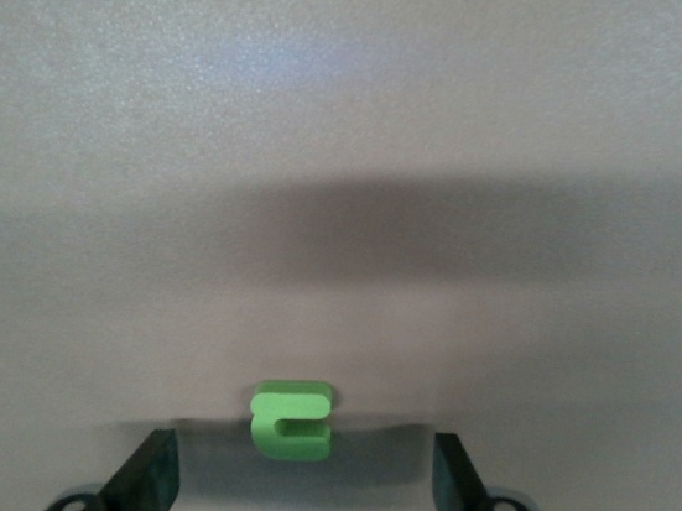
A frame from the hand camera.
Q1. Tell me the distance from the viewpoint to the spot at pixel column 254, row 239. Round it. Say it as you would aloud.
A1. fourteen centimetres

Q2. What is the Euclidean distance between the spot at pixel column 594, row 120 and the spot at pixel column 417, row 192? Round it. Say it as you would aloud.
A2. five centimetres

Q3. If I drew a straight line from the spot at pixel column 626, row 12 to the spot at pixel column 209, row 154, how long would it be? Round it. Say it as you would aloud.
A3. twelve centimetres

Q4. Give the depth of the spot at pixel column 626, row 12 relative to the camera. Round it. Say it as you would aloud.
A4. twelve centimetres

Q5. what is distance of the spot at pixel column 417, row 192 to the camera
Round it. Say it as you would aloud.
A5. fourteen centimetres

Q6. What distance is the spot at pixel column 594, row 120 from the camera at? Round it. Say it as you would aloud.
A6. thirteen centimetres

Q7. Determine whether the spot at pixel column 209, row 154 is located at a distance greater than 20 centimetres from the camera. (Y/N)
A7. N

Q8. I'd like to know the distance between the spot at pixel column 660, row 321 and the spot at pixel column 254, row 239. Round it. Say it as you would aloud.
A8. twelve centimetres

